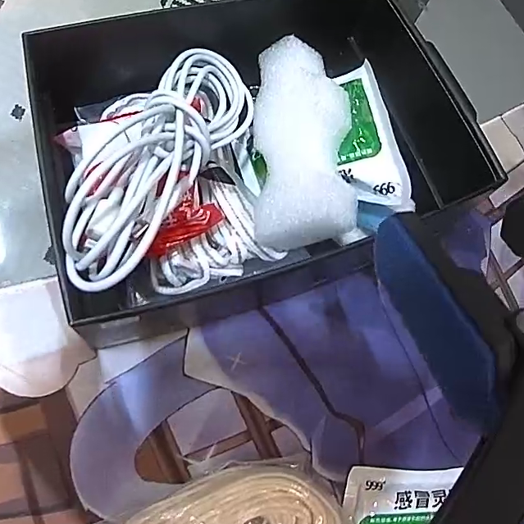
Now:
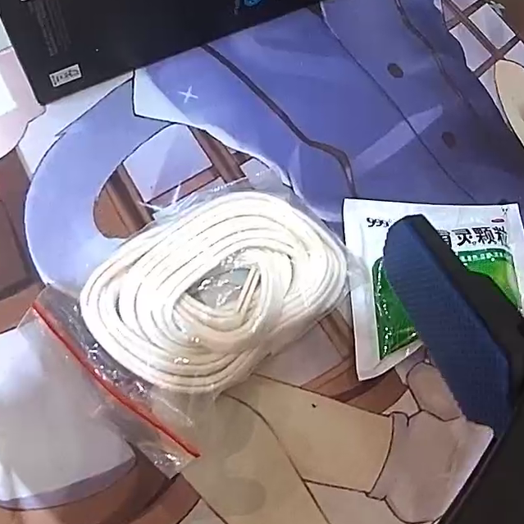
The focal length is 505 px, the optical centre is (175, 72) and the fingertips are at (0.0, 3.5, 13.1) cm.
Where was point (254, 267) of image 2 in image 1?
out of view
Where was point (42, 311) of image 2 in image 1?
out of view
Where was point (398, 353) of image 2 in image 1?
out of view
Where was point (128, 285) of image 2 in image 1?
out of view
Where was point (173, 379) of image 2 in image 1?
out of view
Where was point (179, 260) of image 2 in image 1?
[209, 522]
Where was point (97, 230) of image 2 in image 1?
[136, 474]
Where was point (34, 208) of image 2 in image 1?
[80, 447]
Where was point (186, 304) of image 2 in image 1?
out of view
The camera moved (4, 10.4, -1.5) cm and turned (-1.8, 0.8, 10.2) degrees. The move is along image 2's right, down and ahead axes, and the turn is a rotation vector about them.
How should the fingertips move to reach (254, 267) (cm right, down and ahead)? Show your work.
Match in image 1: out of view, so can't triangulate
Estimated depth ≈ 16.0 cm
Right of the camera ≈ 2.7 cm
Down from the camera ≈ 6.6 cm
From the fingertips = (right, down, depth) − fingertips = (2.7, 6.6, 16.0) − (0.0, 3.5, 13.1) = (2.7, 3.1, 2.9) cm
Between the fingers? no
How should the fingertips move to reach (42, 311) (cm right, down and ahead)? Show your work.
Match in image 1: out of view, so can't triangulate
Estimated depth ≈ 15.4 cm
Right of the camera ≈ -4.5 cm
Down from the camera ≈ 8.1 cm
From the fingertips = (right, down, depth) − fingertips = (-4.5, 8.1, 15.4) − (0.0, 3.5, 13.1) = (-4.5, 4.6, 2.3) cm
Between the fingers? no
